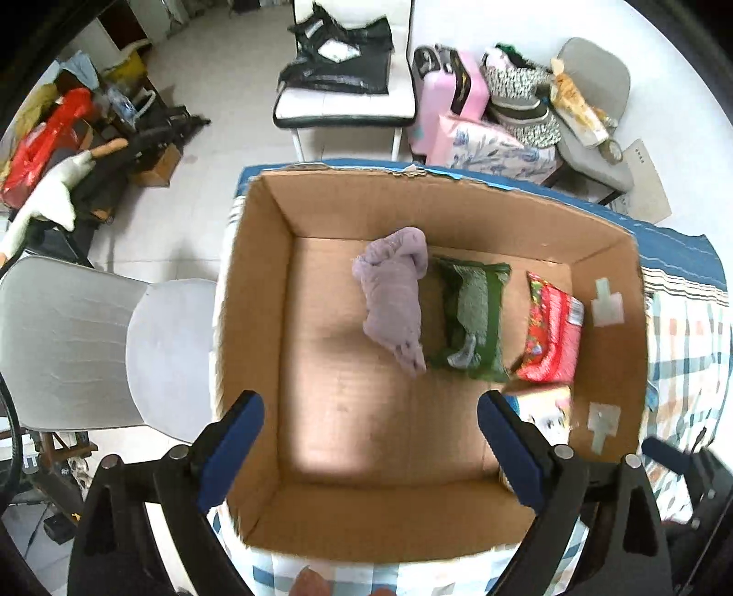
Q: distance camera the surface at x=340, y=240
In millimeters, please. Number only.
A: 268
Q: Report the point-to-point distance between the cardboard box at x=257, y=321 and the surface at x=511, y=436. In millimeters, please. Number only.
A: 179
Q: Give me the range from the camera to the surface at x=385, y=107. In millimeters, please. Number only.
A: 671
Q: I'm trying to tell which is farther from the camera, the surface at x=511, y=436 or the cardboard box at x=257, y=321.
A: cardboard box at x=257, y=321
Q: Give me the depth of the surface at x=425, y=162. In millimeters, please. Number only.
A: 1017
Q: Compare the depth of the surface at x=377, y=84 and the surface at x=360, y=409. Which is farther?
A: surface at x=377, y=84
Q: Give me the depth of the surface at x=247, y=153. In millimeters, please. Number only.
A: 1129
